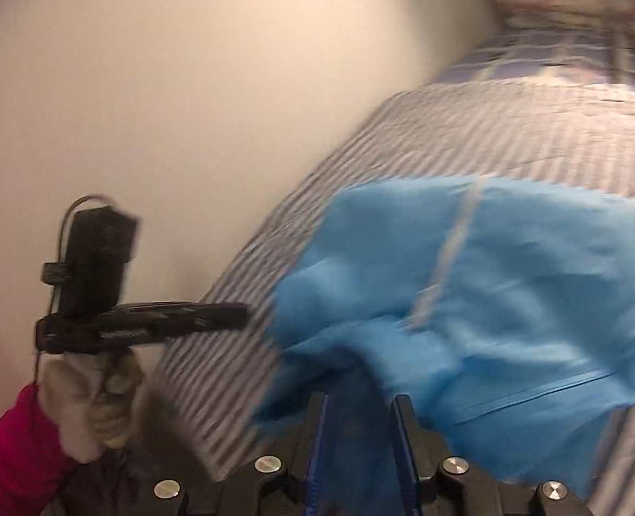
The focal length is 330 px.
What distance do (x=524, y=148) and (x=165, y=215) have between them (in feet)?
1.750

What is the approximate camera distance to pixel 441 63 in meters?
0.731

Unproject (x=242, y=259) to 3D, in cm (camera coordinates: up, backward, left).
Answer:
(0.0, -56.4, 12.8)

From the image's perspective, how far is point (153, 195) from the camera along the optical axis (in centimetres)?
47.0

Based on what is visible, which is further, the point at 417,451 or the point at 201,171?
the point at 201,171

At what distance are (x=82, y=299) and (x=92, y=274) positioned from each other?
0.018 metres

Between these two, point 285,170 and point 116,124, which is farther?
point 285,170

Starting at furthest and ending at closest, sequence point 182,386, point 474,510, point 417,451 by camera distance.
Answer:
point 182,386
point 417,451
point 474,510

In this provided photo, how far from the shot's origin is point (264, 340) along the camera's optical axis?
0.403 meters

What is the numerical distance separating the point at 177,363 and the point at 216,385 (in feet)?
0.405

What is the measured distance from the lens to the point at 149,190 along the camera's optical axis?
1.520ft

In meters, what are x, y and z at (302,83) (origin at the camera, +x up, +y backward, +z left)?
(0.324, -0.559, 0.035)

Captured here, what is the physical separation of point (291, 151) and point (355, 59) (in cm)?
24.6

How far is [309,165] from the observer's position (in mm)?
613

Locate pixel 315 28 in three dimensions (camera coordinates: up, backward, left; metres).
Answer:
(0.443, -0.533, 0.018)

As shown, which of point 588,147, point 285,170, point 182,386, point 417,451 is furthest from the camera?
point 285,170

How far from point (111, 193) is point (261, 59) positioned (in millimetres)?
325

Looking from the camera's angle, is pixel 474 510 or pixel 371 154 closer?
pixel 474 510

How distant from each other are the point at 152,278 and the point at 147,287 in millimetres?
17

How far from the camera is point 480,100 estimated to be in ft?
1.724

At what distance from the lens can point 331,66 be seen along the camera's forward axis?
579 mm

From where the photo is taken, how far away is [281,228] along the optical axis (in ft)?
1.825

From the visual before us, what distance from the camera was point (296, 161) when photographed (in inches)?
23.46
